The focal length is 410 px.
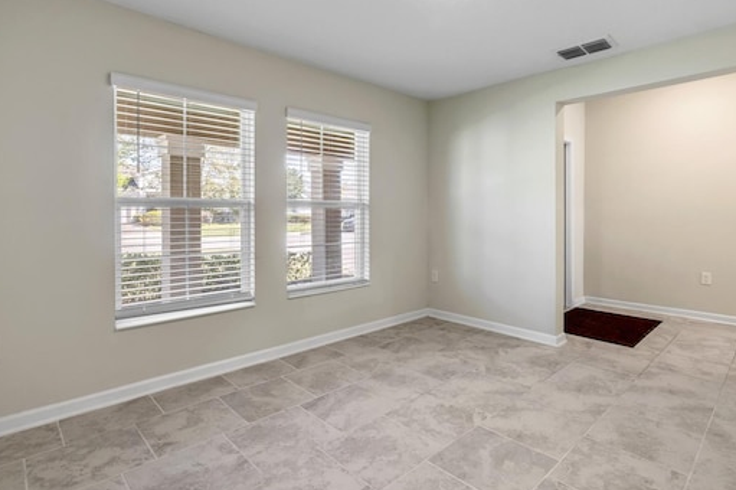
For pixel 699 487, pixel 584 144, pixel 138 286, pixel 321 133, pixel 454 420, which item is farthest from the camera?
pixel 584 144

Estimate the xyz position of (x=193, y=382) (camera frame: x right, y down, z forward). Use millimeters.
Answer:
(-1236, 979, 3048)

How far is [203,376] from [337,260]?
1538 mm

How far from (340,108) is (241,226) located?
149 cm

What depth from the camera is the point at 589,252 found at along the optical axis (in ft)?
17.4

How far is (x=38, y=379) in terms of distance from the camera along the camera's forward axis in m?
2.51

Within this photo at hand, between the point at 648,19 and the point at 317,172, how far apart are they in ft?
9.10

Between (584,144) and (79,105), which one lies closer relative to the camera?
(79,105)

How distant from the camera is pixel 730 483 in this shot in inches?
69.5

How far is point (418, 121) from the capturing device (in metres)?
4.65

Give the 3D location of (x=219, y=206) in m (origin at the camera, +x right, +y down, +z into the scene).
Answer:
(-1.11, -0.30, 3.15)

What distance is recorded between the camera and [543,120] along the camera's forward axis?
366 centimetres

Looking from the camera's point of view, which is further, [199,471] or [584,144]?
[584,144]

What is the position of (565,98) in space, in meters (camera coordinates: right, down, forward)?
(1.79, -1.33, 3.49)

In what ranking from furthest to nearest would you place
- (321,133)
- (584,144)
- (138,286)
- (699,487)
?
1. (584,144)
2. (321,133)
3. (138,286)
4. (699,487)

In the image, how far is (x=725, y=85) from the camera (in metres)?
4.06

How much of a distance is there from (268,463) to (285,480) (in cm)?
17

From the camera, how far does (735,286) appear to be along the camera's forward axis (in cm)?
414

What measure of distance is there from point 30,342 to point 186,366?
90 centimetres

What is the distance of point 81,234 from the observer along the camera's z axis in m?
2.59

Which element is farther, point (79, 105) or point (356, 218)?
point (356, 218)

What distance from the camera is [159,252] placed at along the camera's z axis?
292 centimetres

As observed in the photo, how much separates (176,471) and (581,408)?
2.29 metres
